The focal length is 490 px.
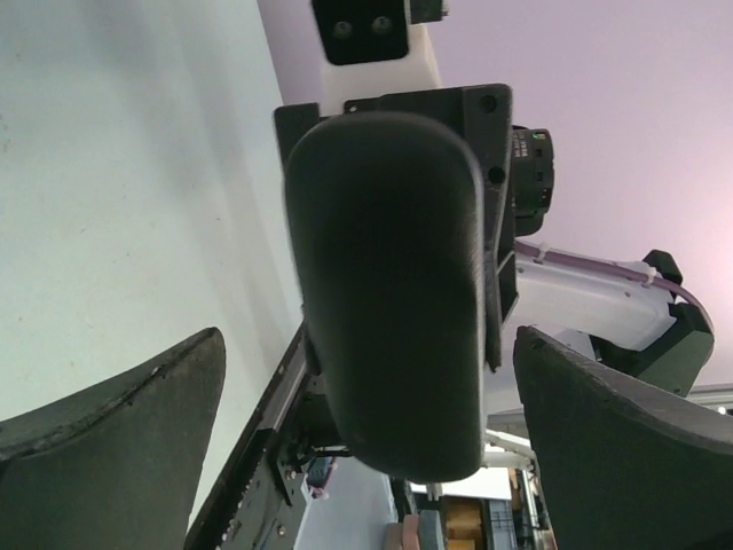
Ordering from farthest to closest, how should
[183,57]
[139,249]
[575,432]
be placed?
[183,57] → [139,249] → [575,432]

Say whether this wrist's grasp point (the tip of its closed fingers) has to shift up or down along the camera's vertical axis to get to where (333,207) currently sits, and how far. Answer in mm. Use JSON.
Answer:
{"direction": "up", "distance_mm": 37}

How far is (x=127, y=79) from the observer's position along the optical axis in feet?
1.201

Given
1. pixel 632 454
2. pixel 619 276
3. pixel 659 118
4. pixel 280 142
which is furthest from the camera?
pixel 659 118

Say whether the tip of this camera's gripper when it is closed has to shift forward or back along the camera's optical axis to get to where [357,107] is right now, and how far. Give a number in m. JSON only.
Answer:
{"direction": "forward", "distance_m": 0.093}

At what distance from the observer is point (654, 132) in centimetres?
69.1

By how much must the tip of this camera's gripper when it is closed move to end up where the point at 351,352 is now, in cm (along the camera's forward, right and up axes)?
(1.3, -0.6, -0.7)

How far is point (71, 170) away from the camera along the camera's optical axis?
0.992 feet

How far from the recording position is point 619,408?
84 millimetres

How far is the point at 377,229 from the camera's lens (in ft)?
0.452

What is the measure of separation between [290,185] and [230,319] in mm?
358

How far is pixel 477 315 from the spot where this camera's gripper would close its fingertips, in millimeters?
34

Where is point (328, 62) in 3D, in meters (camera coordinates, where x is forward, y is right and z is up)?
(0.235, -0.018, 0.102)

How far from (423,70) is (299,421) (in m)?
0.438

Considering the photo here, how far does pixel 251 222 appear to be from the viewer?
545 mm

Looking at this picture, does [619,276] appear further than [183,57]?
No

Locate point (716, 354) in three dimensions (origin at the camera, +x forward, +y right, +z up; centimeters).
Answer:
(80.8, 58.7, -13.3)

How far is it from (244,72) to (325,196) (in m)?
0.513

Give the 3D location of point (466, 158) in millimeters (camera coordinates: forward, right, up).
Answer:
(131, 27, 31)

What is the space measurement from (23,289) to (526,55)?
0.661 m

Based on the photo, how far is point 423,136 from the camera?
0.418ft

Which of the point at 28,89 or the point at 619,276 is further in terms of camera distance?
the point at 619,276

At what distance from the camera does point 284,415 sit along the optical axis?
541mm

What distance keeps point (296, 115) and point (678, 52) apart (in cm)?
66.0

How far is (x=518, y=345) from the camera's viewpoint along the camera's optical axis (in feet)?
0.469

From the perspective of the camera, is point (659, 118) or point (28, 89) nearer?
point (28, 89)
